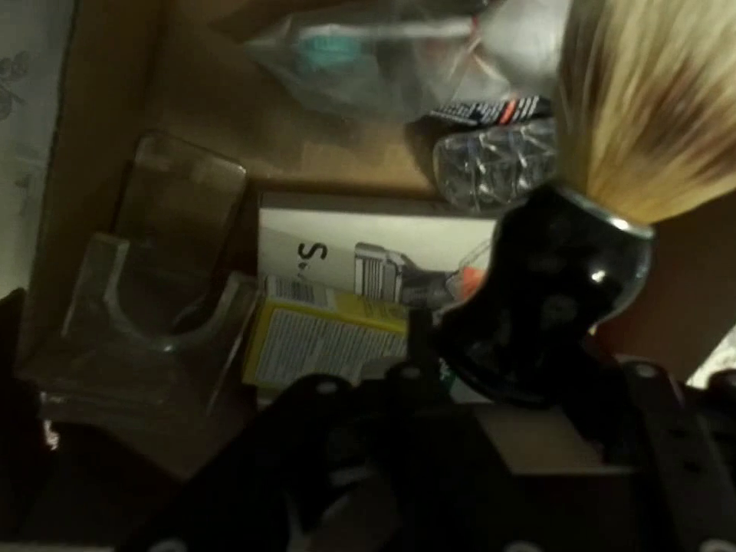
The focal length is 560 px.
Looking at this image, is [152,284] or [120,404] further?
[152,284]

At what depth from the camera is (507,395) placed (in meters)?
0.142

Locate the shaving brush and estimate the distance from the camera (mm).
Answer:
[612, 192], 123 mm

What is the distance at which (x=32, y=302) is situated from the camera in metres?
0.198

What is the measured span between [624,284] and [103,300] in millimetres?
196

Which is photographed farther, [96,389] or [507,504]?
[96,389]

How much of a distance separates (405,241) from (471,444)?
0.179 meters

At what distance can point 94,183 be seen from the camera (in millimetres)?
221

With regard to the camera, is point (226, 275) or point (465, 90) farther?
point (226, 275)

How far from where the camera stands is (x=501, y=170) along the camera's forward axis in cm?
26.1

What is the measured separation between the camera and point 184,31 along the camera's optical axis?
240 millimetres

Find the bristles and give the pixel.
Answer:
[711, 107]

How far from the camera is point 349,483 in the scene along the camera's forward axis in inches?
4.72

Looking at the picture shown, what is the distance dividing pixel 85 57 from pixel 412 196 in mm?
164

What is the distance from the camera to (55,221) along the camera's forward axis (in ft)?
0.629

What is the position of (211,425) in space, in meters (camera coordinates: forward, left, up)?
(0.240, 0.066, -0.063)

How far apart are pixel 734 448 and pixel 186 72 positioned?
0.239 metres

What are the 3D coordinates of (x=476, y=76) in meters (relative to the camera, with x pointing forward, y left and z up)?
(0.239, -0.047, 0.085)

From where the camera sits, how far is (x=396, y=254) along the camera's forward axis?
0.271 meters
